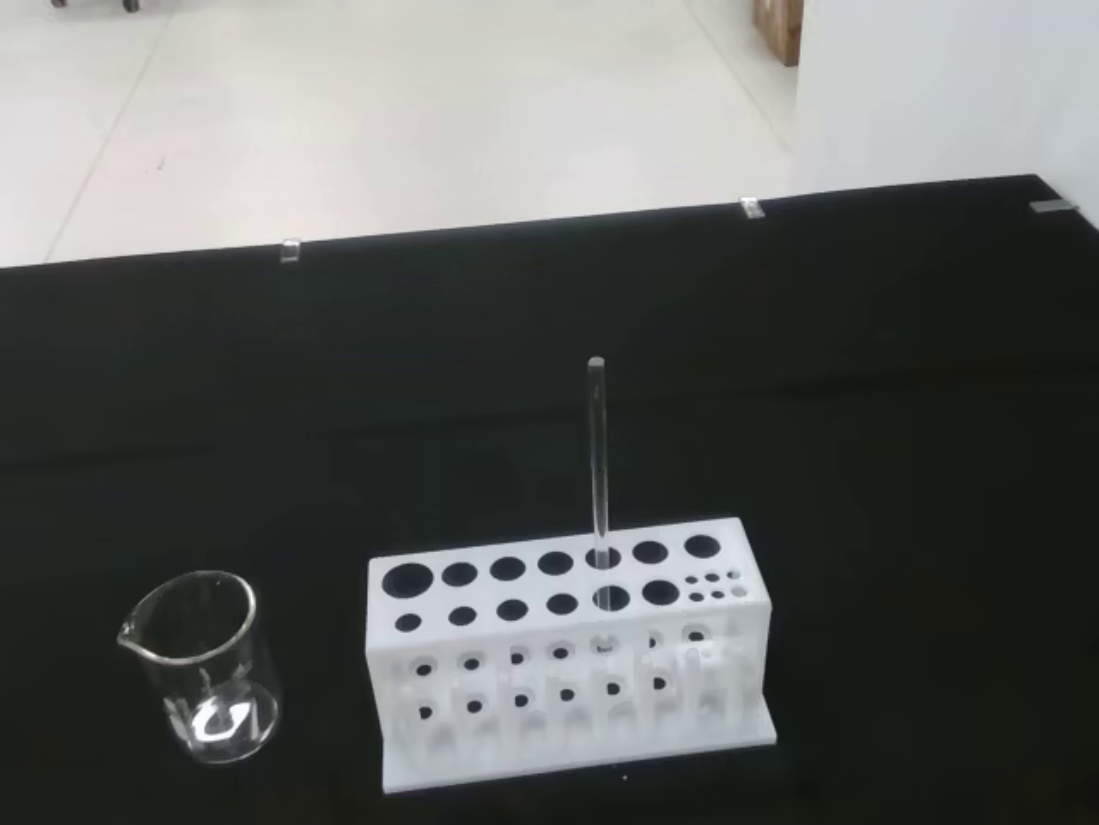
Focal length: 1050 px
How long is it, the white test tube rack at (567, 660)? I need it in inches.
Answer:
8.9 inches
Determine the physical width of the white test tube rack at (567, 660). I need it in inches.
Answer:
5.2 inches
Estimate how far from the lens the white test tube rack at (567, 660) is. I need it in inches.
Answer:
24.3 inches
